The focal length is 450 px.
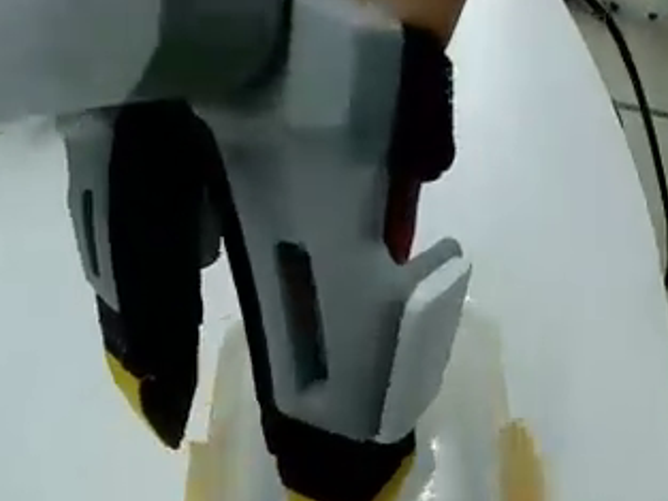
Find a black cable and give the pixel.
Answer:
[651,135]

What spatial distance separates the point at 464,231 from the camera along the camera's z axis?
0.910 feet

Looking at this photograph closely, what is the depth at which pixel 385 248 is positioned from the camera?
0.062 m

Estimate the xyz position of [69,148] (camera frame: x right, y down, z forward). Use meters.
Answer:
(-0.071, -0.030, 0.105)

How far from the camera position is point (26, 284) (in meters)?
0.326

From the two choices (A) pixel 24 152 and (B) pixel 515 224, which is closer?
(B) pixel 515 224

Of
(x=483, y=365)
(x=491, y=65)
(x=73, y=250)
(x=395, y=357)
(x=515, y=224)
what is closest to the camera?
(x=395, y=357)

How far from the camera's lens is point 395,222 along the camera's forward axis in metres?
0.065

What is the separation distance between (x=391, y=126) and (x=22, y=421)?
0.322 meters

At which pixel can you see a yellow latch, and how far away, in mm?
(521,474), 183 mm

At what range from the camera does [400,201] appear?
64 millimetres

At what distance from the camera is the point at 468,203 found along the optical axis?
0.956ft

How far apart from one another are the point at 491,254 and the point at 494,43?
29.0cm

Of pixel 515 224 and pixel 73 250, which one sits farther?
pixel 73 250

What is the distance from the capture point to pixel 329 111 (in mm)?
54

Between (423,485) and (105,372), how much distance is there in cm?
20.6

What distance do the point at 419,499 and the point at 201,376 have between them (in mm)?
138

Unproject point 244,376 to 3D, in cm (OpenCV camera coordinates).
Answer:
(-5.0, 6.8, 24.0)

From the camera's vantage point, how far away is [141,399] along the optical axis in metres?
0.125
